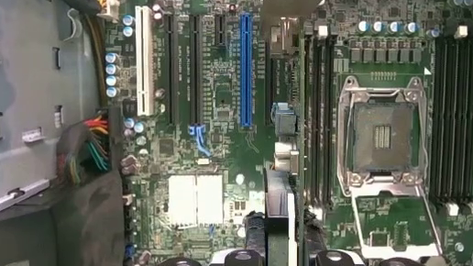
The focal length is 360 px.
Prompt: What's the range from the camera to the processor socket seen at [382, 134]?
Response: Approx. 30.6 cm.

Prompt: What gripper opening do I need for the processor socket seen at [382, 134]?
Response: Approx. 7.5 cm.

